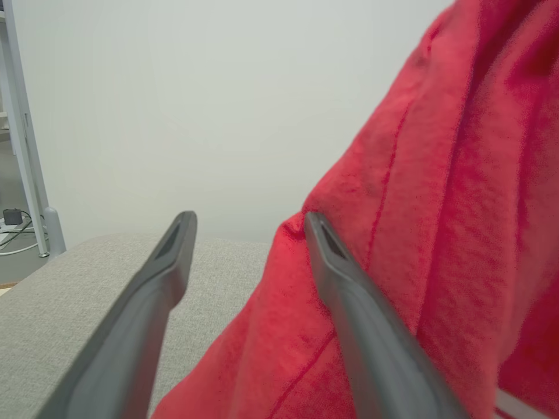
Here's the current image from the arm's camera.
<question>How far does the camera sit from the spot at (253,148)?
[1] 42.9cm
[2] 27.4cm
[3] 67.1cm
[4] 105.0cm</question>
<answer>[3] 67.1cm</answer>
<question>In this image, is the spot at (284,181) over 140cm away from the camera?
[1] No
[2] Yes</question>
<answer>[1] No</answer>
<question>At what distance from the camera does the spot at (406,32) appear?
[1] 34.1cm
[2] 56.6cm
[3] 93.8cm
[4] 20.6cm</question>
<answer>[2] 56.6cm</answer>
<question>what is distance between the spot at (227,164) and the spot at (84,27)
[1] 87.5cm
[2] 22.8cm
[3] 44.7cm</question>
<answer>[3] 44.7cm</answer>
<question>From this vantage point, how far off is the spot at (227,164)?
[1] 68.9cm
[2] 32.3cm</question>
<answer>[1] 68.9cm</answer>
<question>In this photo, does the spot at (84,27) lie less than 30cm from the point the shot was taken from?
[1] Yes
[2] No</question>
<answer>[2] No</answer>
